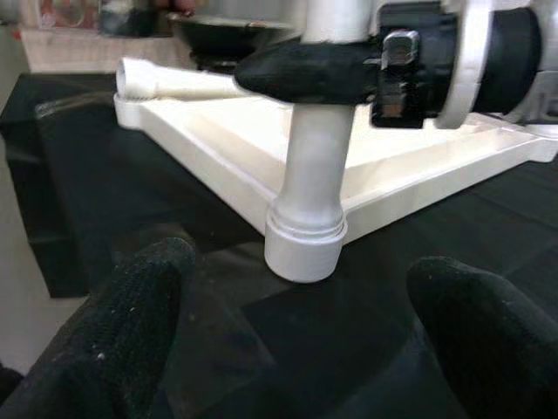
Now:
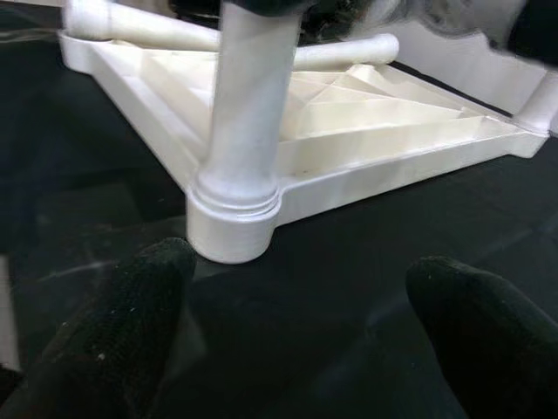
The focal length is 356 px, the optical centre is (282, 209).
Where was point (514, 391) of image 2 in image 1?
on the gripper
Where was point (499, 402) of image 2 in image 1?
on the gripper
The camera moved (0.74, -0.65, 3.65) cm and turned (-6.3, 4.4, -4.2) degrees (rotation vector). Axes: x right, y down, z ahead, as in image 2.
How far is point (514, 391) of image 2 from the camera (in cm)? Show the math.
In image 1: it moves with the camera, so can't triangulate
Depth by eye ≈ 6.4 cm
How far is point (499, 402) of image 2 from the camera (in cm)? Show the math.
In image 1: it moves with the camera, so can't triangulate
Depth by eye ≈ 6.7 cm
